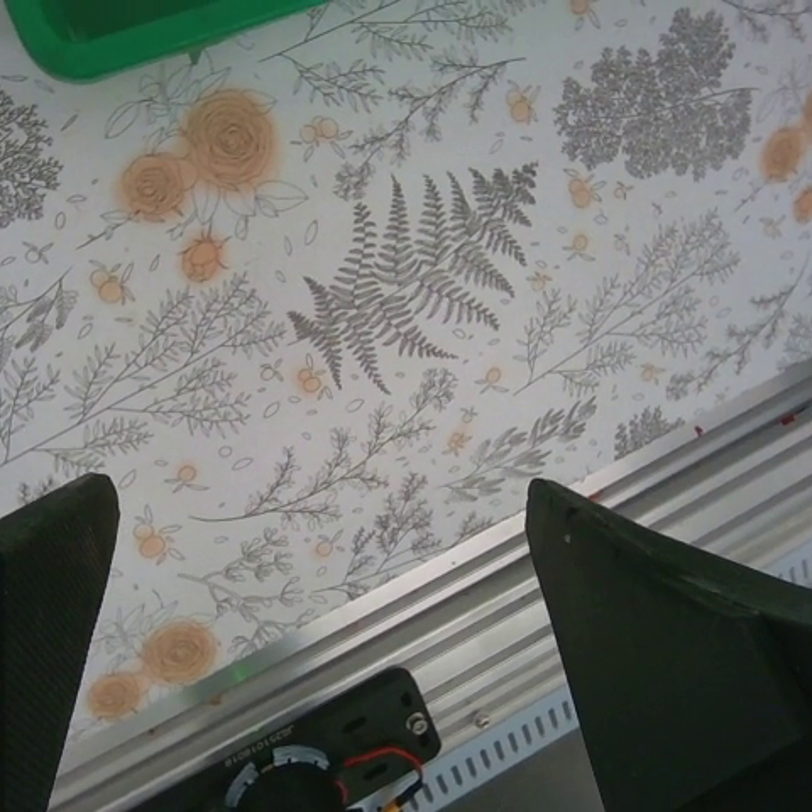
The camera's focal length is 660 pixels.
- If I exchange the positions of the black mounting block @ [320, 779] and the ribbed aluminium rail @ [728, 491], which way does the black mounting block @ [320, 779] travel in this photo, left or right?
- Right
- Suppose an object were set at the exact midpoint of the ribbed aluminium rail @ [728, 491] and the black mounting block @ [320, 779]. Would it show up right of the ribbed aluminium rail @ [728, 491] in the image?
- No
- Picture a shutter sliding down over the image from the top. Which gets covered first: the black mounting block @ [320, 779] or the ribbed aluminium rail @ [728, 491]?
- The ribbed aluminium rail
